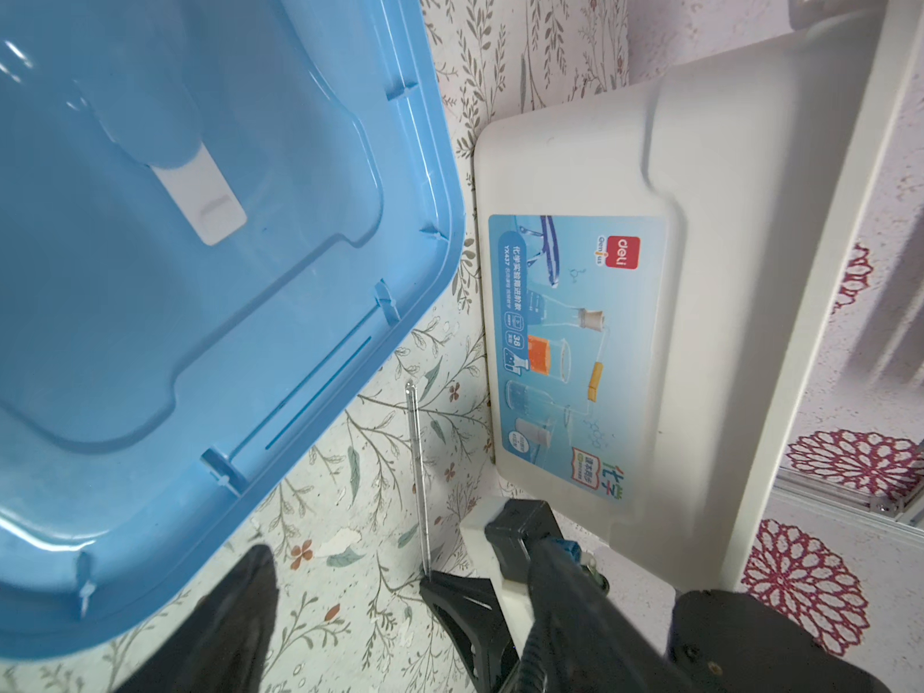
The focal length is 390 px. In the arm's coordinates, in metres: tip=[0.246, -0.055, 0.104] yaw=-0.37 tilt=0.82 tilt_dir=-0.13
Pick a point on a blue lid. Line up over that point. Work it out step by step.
Blue lid: pixel (177, 205)
Spot straight below the gripper: (231, 429)
Error right in the image ~ -0.009 m
Error up in the image ~ 0.080 m
Image right, in the arm's axes = (cos(yaw), sin(yaw)) = (cos(-0.37), sin(-0.37)) = (0.932, -0.362)
Image up, in the arm's axes = (-sin(yaw), cos(yaw)) = (0.362, 0.932)
Move = error right * image right + error up * image up = -0.009 * (0.932, -0.362) + 0.080 * (0.362, 0.932) = (0.021, 0.078) m
New position = tip + move = (0.246, -0.055) + (0.021, 0.078) = (0.267, 0.023) m
Distance to move = sqrt(0.021**2 + 0.078**2) = 0.081 m
Lined up before the move (within 0.02 m)? 0.081 >= 0.02, so no
